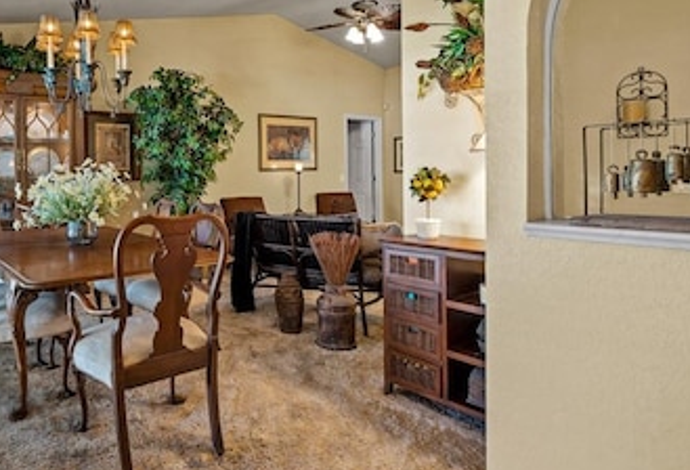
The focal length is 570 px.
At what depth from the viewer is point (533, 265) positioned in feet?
5.95

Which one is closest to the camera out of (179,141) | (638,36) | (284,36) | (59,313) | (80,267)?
(80,267)

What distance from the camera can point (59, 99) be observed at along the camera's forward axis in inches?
185

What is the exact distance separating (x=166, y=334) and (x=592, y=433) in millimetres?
1450

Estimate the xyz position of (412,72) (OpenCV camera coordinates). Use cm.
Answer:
(44, -117, 418)

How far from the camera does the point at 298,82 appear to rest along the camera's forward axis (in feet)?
22.8

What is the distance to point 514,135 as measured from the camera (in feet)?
5.87

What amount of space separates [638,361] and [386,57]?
6.55 meters

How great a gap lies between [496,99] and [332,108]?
5.72 m

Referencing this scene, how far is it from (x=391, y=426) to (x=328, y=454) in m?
0.39

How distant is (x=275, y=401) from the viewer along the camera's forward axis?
9.78ft

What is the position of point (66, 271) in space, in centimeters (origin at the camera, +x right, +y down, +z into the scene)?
(-118, 16, 226)

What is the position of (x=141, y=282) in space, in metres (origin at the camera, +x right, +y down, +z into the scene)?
(-1.14, 0.26, 3.06)

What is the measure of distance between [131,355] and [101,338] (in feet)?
0.49

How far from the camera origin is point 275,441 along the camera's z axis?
2.57 m

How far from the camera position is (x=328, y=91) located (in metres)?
7.30

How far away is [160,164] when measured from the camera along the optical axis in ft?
17.7

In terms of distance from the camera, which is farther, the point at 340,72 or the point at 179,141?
the point at 340,72

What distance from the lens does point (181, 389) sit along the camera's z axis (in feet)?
9.98

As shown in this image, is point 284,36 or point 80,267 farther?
point 284,36

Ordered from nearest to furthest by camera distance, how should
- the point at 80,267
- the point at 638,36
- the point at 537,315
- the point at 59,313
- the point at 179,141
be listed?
1. the point at 537,315
2. the point at 80,267
3. the point at 59,313
4. the point at 638,36
5. the point at 179,141

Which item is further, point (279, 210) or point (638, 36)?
point (279, 210)

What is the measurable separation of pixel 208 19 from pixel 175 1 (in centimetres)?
109
